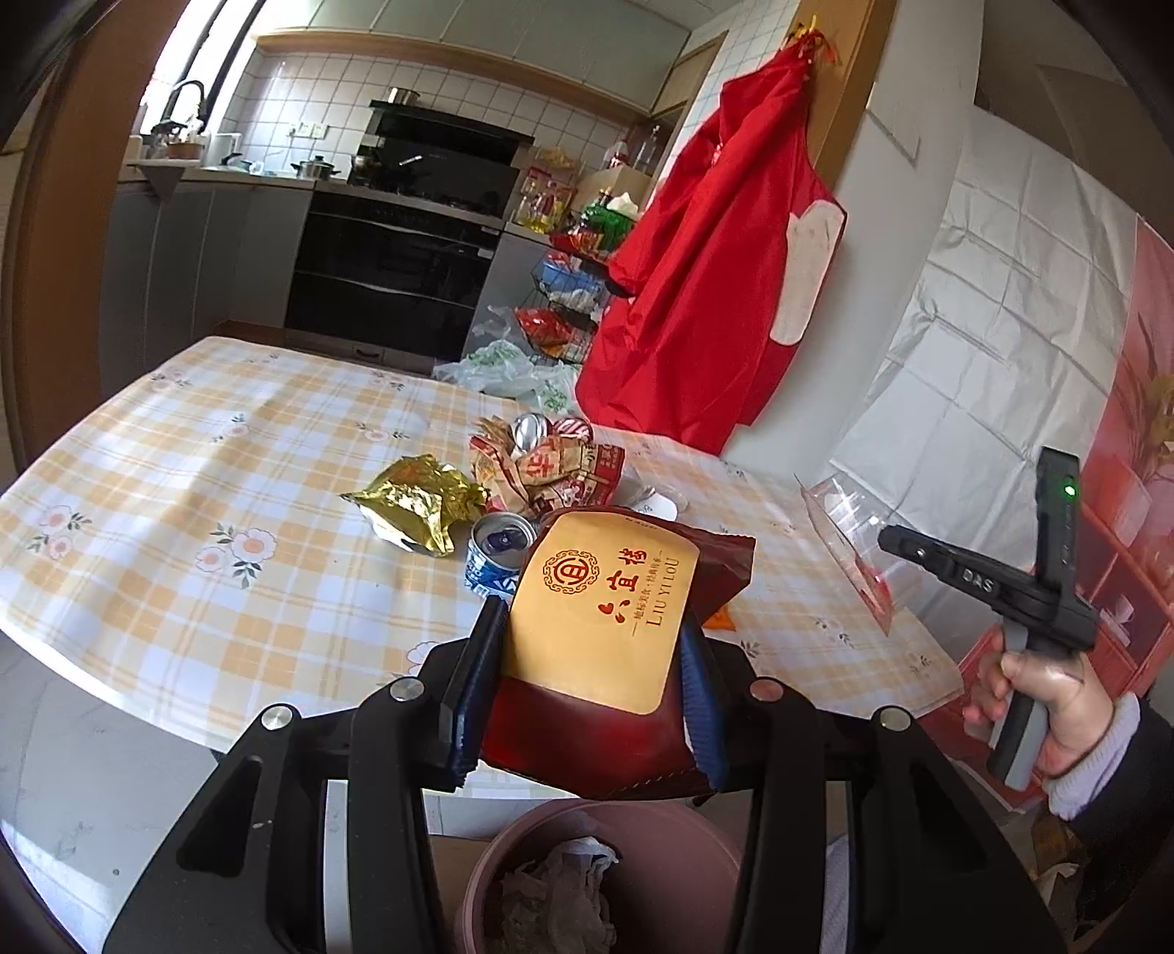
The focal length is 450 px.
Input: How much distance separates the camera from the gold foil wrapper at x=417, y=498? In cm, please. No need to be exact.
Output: 38 cm.
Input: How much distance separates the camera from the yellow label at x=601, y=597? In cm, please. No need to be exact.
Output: 11 cm.
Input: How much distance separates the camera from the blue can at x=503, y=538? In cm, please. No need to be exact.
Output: 36 cm.
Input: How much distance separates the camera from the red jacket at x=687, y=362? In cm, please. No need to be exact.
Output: 74 cm.
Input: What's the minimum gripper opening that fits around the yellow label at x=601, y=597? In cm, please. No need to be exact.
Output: 4 cm.
